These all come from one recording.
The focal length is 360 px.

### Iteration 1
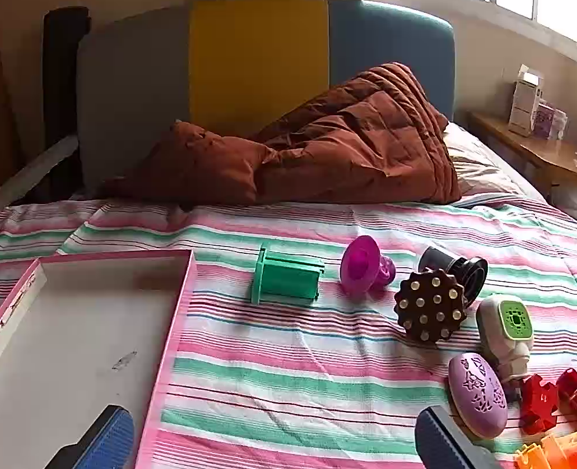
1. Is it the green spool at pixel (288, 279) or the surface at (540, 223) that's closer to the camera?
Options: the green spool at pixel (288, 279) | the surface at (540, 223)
the green spool at pixel (288, 279)
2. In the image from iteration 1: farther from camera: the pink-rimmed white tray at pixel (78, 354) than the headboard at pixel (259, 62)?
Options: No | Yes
No
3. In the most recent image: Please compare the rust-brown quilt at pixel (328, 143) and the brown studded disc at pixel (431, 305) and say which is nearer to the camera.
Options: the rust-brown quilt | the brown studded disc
the brown studded disc

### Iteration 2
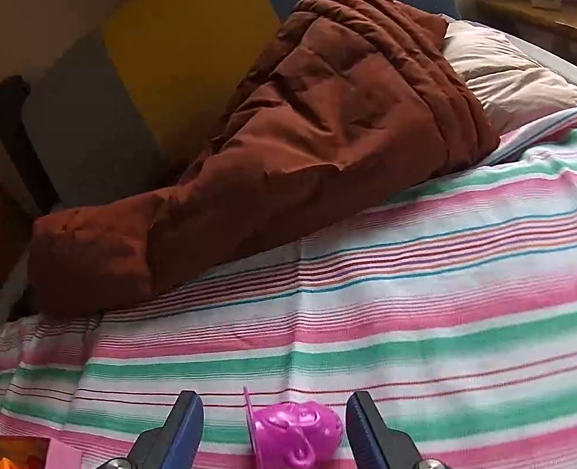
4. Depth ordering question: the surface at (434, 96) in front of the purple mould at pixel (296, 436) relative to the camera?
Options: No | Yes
No
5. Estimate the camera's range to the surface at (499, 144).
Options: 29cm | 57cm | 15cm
29cm
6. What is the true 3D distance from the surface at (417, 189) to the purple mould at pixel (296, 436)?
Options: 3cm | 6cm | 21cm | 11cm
21cm

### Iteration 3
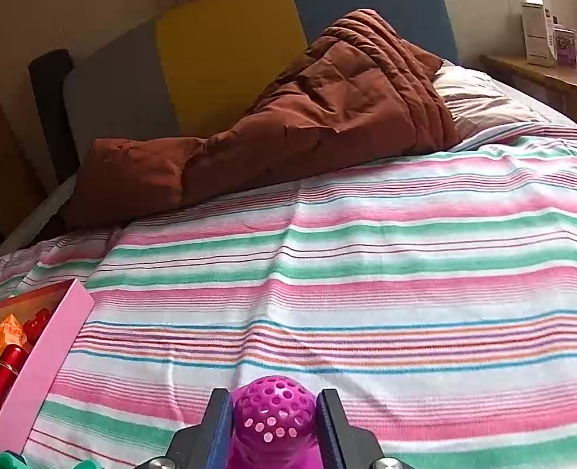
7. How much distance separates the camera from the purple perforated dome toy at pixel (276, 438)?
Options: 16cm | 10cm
10cm
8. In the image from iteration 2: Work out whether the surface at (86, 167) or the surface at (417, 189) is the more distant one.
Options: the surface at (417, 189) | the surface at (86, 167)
the surface at (86, 167)
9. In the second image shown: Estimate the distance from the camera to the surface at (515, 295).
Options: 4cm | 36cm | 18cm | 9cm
18cm
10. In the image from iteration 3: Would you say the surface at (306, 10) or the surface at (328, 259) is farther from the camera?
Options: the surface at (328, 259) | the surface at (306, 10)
the surface at (306, 10)
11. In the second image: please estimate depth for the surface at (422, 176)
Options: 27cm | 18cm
27cm
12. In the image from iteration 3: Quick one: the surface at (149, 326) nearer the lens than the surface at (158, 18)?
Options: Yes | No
Yes
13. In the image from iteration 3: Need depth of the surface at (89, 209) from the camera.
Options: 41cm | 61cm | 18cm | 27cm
41cm
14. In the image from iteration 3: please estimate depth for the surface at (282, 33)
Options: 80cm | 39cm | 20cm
80cm
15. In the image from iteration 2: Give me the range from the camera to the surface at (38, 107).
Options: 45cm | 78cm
78cm
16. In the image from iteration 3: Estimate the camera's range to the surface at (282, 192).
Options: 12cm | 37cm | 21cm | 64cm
37cm
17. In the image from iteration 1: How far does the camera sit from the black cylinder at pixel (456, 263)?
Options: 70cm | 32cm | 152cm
32cm
